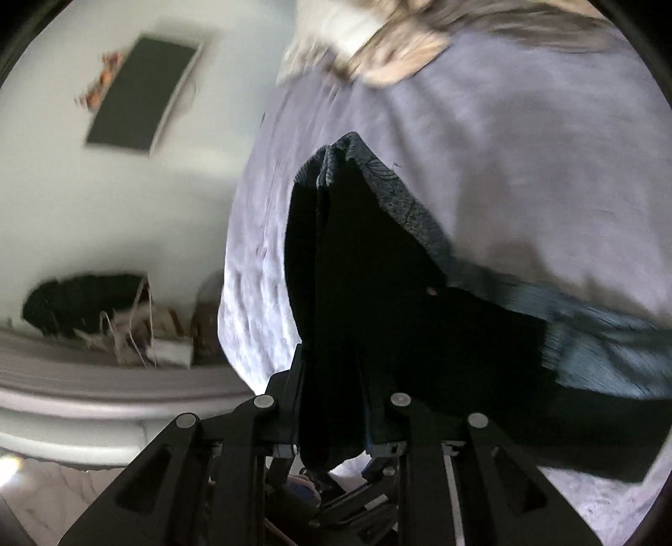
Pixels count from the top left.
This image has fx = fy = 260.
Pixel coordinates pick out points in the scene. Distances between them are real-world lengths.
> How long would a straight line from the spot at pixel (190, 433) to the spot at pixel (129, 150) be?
~135.8 cm
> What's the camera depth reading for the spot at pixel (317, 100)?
~47.5 cm
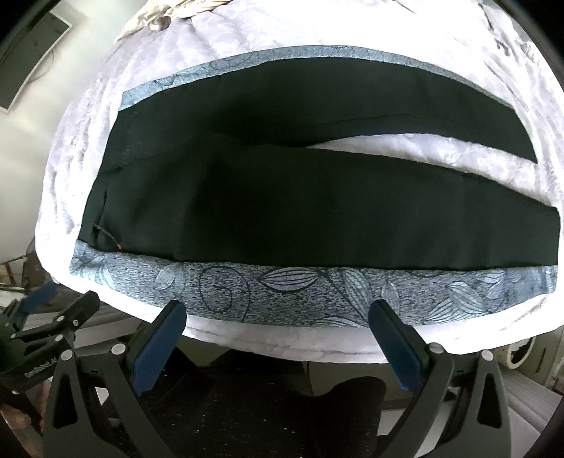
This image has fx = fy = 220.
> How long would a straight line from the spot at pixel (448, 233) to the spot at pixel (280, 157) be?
~17.3 cm
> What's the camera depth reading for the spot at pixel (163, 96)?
~26.3 cm
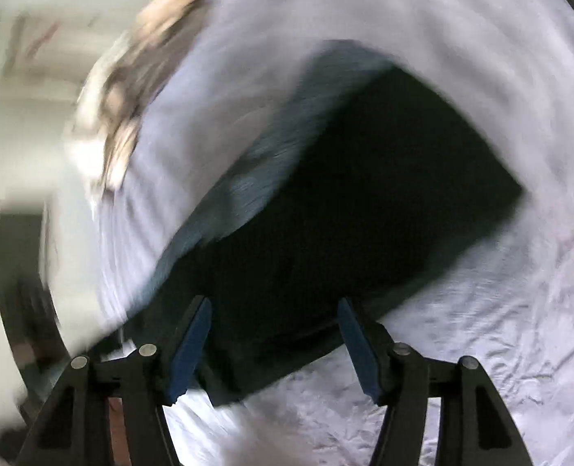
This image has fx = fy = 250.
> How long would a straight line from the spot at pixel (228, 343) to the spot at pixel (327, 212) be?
~15.0 cm
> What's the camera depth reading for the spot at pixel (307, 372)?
~16.6 cm
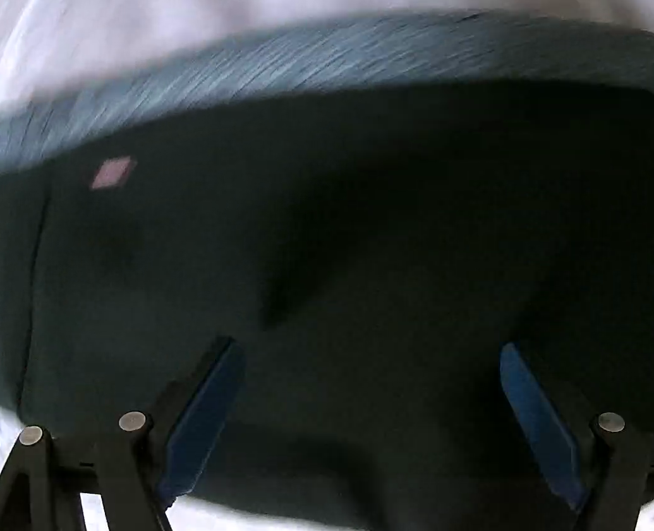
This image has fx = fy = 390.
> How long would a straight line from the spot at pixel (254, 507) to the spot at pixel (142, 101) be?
~16.0 cm
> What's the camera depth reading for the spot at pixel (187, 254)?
~12.2 cm
